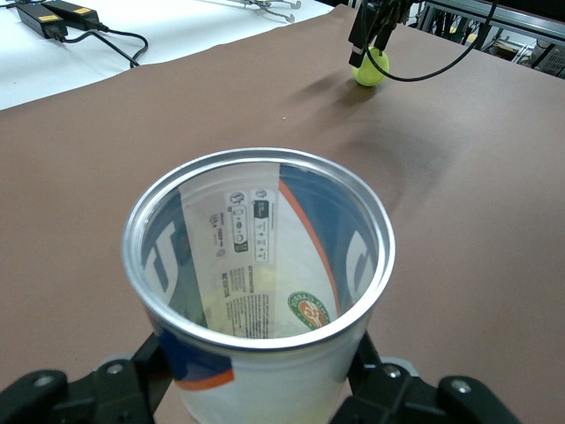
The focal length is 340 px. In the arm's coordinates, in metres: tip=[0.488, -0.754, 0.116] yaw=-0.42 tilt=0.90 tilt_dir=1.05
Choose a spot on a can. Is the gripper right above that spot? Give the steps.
Can: pixel (258, 251)
Going straight down, the gripper lands at: (251, 416)
Gap right in the picture: about -0.006 m (measured in the arm's xy plane; from this camera angle, the point appears right of the landing spot)
Gap up in the picture: about 0.024 m
Picture right, in the arm's axes = (cos(yaw), sin(yaw)) = (cos(-0.42), sin(-0.42)) = (0.913, -0.408)
Picture up, in the arm's axes = (-sin(yaw), cos(yaw)) = (0.408, 0.913)
Move = gap right * picture right + gap up * picture up = -0.006 * (0.913, -0.408) + 0.024 * (0.408, 0.913) = (0.004, 0.024) m
Target = tip + move = (0.488, -0.754) + (0.004, 0.024) = (0.492, -0.730) m
Length of the move = sqrt(0.004^2 + 0.024^2) = 0.024 m
Lined up (within 0.02 m)? 0.024 >= 0.02, so no
